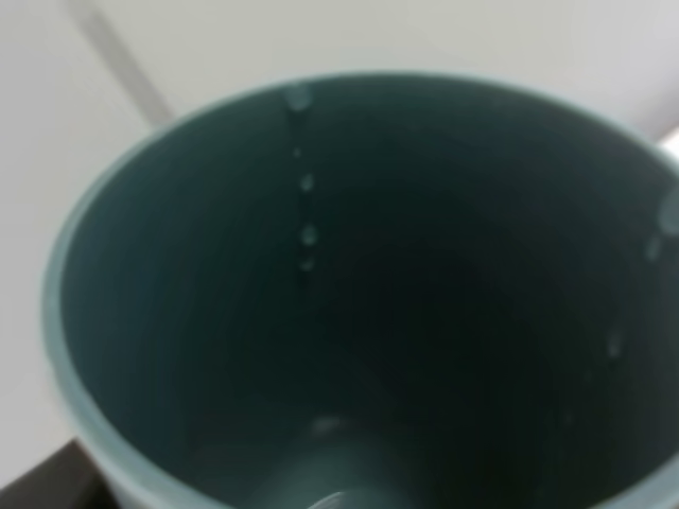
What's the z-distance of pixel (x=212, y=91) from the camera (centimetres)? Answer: Around 38.2 centimetres.
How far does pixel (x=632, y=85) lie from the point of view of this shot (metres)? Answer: Maybe 0.505 metres.
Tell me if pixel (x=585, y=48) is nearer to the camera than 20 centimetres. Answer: Nope
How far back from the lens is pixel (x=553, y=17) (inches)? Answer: Roughly 17.6 inches from the viewpoint.
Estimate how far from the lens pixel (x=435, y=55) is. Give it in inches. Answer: I'd say 16.6 inches.
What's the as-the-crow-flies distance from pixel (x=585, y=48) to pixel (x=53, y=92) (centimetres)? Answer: I get 35.7 centimetres.
